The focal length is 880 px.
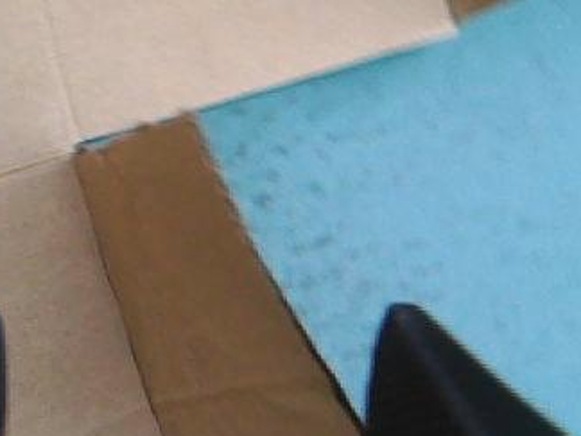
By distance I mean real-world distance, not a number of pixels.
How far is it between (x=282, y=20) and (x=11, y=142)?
7.6 cm

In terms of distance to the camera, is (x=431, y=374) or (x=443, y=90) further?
(x=443, y=90)

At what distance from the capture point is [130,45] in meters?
0.213

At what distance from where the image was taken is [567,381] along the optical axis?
0.248 metres

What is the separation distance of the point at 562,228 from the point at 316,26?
84mm

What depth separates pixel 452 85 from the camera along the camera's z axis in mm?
241

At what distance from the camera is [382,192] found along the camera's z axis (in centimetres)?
23.4

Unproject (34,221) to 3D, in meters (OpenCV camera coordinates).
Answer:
(-0.060, 0.001, 0.205)

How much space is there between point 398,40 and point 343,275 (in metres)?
0.063

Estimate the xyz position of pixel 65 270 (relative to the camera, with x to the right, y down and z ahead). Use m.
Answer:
(-0.053, 0.013, 0.207)

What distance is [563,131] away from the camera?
0.814 feet

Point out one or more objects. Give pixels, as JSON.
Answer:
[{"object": "cover", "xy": [226, 343]}]

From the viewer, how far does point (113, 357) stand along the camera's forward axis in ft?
0.691

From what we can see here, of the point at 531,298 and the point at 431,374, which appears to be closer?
the point at 431,374

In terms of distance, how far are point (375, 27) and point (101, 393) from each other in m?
0.116

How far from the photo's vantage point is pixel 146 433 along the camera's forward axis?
21.3 cm

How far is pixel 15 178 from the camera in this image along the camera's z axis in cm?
20.4
